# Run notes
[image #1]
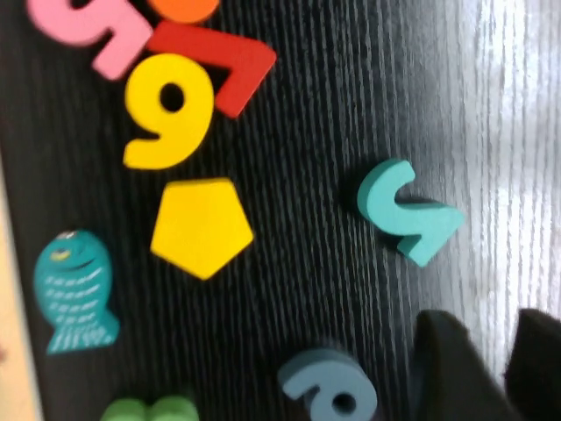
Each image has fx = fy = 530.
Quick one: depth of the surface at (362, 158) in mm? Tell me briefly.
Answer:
Roughly 173 millimeters.
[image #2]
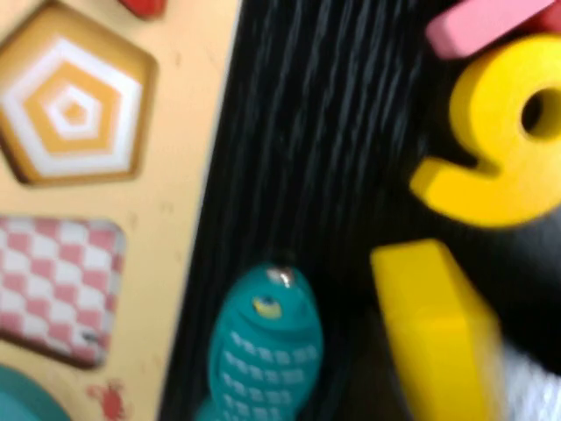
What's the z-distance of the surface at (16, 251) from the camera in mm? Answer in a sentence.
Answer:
I'd say 91 millimeters.
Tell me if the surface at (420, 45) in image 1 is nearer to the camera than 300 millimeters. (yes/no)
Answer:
Yes.
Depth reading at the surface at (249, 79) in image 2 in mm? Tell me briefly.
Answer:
Roughly 93 millimeters from the viewpoint.
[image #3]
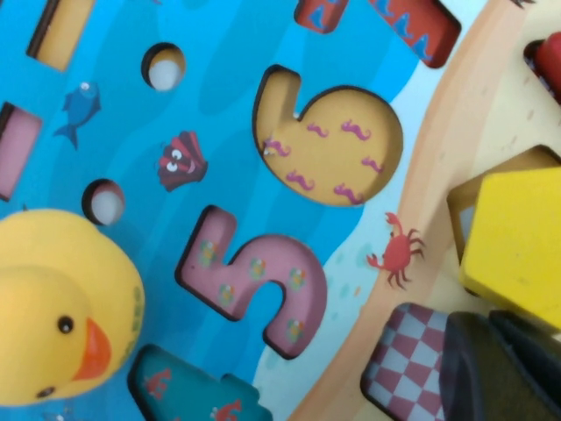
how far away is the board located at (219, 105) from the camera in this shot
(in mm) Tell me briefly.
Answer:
Estimated at 120 millimeters.
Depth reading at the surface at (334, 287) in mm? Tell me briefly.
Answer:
Around 114 millimeters.
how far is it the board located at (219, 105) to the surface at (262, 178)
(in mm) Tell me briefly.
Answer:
Just about 19 millimeters.
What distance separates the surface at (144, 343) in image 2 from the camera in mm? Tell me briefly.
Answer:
Approximately 97 millimeters.
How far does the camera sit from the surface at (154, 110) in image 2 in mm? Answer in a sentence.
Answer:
The depth is 87 millimeters.
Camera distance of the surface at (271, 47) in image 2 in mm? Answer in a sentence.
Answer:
The surface at (271, 47) in image 2 sits about 91 millimeters away.
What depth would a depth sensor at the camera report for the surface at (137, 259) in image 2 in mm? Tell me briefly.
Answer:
Close to 93 millimeters.
